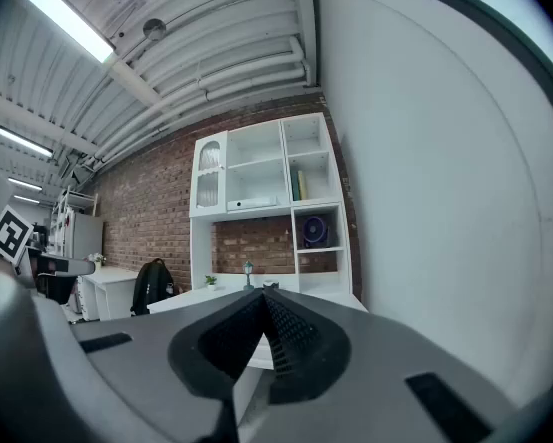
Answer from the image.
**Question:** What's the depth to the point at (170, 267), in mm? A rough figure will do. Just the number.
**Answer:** 1335

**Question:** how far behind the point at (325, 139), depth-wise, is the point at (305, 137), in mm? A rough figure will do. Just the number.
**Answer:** 225

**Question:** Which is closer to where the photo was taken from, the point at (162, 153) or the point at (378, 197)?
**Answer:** point at (378, 197)

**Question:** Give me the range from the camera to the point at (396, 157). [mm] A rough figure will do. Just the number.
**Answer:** 547

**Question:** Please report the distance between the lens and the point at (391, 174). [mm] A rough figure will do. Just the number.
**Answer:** 607

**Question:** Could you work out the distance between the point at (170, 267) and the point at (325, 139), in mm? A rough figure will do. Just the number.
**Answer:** 1814

